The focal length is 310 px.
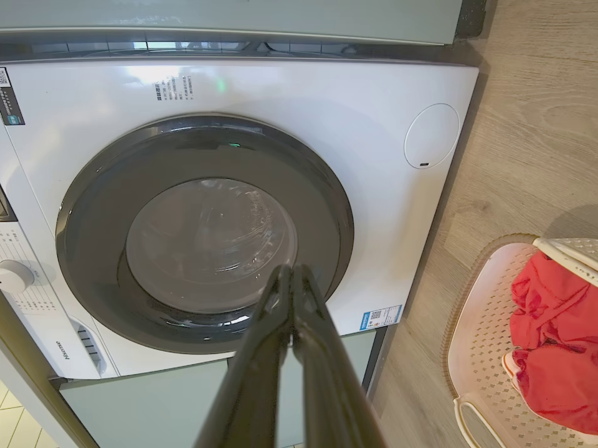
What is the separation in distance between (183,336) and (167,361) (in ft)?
0.36

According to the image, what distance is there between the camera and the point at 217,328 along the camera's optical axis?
2.045 ft

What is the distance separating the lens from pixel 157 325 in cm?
56.8

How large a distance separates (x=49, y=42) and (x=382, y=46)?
47.0 cm

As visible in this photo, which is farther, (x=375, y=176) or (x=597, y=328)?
(x=375, y=176)

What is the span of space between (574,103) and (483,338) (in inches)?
14.00

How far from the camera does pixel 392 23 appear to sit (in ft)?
1.49

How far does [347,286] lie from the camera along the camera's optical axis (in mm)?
686

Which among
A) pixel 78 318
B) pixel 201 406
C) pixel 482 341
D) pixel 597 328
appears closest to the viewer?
pixel 597 328

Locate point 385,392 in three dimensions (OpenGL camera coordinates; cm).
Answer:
(27.8, -54.2, -99.3)

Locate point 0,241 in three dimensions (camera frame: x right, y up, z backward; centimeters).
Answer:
(-45.9, -2.7, -44.2)

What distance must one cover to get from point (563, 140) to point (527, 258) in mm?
182

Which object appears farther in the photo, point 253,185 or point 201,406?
point 201,406

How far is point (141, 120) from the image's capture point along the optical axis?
41.0cm

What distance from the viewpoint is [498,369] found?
0.48 m

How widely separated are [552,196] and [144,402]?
91.0cm

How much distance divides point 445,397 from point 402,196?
0.49 m

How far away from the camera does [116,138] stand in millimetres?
411

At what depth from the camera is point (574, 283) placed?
0.36 metres

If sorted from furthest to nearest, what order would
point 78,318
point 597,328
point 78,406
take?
point 78,406, point 78,318, point 597,328

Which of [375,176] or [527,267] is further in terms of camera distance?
[375,176]

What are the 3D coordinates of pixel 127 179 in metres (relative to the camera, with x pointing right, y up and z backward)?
(-0.239, 0.062, -0.418)

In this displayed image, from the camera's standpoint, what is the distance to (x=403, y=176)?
576 mm
